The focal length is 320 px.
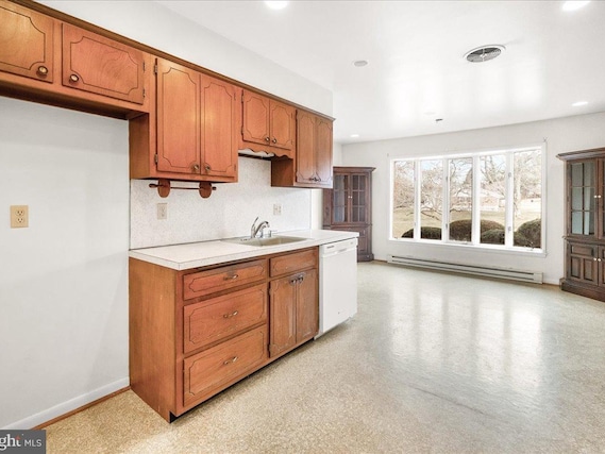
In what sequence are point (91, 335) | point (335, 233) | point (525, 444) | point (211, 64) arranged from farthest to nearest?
point (335, 233) → point (211, 64) → point (91, 335) → point (525, 444)

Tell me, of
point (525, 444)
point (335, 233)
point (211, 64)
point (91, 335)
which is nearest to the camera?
point (525, 444)

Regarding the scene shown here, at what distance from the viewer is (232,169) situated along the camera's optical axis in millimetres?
2523

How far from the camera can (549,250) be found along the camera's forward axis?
4.93m

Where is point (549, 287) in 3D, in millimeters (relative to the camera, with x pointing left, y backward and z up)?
(-3752, -4760, -921)

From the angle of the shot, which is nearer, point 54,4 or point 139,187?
point 54,4

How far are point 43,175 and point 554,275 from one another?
6320 millimetres

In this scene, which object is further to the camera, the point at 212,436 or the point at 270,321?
the point at 270,321

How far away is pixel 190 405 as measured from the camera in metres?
1.95

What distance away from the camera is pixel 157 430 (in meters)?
1.87

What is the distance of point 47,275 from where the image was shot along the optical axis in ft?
6.31

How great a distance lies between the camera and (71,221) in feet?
6.59

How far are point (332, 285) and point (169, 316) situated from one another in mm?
1577

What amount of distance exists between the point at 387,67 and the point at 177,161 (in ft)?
7.35

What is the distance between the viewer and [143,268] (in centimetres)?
213

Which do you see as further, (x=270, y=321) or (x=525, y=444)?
(x=270, y=321)

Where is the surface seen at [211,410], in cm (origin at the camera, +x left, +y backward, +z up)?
(57, -203, -115)

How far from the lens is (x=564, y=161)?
4.62 meters

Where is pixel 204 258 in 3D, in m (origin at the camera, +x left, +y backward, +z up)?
(0.59, -1.96, -0.19)

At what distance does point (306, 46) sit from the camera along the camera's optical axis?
2725 millimetres

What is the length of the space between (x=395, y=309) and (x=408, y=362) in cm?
129

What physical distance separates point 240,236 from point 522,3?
2760mm

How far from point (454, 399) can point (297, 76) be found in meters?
3.13
